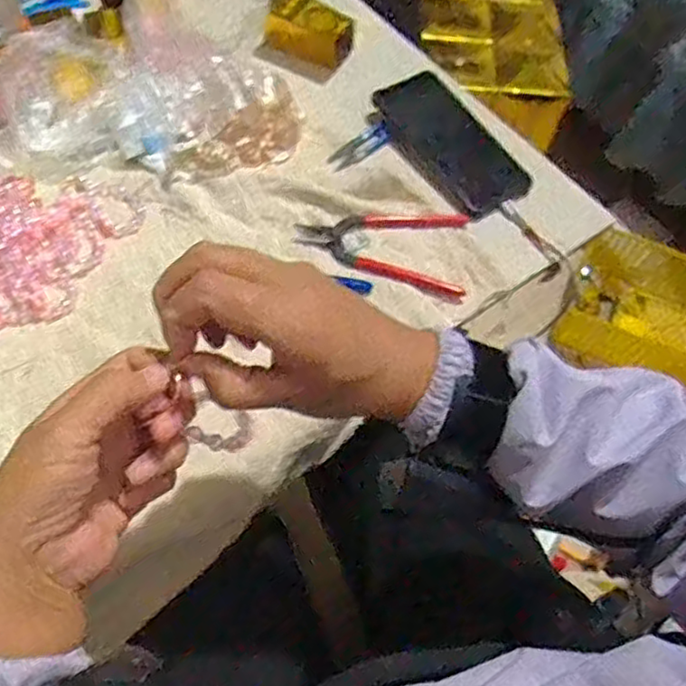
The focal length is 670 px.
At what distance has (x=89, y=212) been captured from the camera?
56.6 centimetres

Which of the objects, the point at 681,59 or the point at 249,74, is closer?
the point at 249,74

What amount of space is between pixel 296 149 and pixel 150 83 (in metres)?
0.137

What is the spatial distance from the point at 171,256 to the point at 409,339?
28.0 centimetres

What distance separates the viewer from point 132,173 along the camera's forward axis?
599 mm

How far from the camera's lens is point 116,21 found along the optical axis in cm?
64.4

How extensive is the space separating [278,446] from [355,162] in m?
0.284

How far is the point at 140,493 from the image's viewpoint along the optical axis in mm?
342

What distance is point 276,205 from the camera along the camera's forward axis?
593 millimetres

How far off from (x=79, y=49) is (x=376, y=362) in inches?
17.29

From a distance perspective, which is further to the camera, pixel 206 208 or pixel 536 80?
pixel 536 80

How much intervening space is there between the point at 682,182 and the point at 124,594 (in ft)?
4.015

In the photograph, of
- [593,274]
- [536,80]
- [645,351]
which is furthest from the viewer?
[593,274]

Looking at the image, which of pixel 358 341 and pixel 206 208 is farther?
pixel 206 208

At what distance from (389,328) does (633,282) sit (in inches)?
39.09

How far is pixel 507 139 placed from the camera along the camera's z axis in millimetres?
653

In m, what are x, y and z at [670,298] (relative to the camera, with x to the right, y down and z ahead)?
(0.563, -0.075, 1.188)

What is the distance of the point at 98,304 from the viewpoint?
53.1cm

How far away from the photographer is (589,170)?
56.09 inches

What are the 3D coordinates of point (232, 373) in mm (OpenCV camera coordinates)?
(-53, 15, 322)

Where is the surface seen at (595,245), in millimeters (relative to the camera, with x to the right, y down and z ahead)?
(448, -172, 1232)

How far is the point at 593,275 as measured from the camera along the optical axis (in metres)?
1.203

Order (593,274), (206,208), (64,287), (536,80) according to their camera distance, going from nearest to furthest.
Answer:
(64,287), (206,208), (536,80), (593,274)
